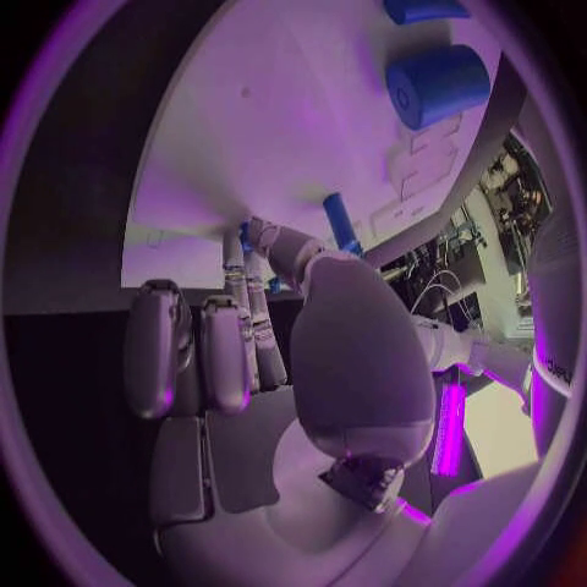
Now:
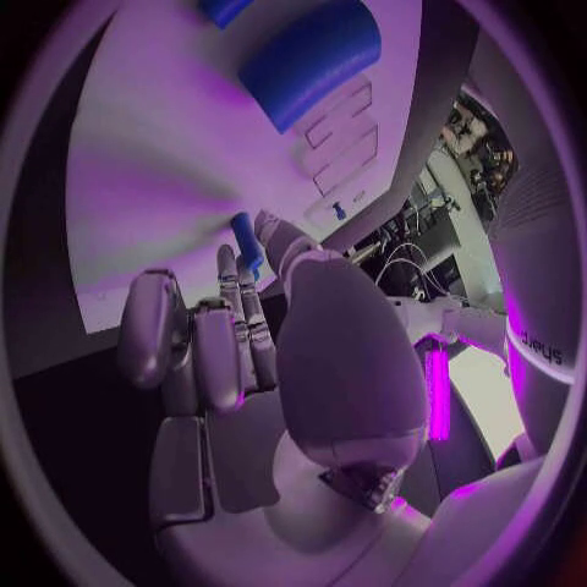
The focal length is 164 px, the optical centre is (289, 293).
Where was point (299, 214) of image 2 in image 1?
[366, 216]
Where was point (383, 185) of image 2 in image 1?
[435, 205]
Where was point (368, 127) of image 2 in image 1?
[450, 149]
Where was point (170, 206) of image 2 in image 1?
[280, 154]
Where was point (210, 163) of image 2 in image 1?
[334, 129]
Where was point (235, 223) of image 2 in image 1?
[331, 201]
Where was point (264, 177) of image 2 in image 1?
[362, 166]
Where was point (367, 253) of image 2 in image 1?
[393, 276]
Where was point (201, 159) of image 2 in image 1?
[329, 120]
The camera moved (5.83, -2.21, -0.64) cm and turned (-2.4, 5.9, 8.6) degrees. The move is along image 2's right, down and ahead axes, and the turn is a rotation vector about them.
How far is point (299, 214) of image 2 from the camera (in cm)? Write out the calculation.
Match in image 1: (366, 216)
Lens distortion: too large to triangulate
Depth by eye ≈ 20.9 cm
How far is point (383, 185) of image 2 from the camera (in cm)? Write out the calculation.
Match in image 1: (435, 205)
Lens distortion: too large to triangulate
Depth by eye ≈ 26.0 cm
